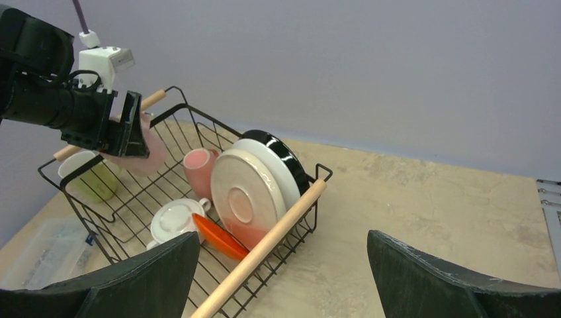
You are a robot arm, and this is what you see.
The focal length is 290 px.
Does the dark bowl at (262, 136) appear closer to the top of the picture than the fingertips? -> Yes.
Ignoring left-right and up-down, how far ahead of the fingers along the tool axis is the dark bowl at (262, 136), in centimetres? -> Roughly 33.1 cm ahead of the tips.
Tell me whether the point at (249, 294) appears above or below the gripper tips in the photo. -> In the photo, the point at (249, 294) is below the gripper tips.
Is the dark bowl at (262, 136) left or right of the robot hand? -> Pretty sure it's left.
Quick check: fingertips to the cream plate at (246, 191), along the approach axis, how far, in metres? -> 0.263 m more.
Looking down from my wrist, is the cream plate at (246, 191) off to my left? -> yes
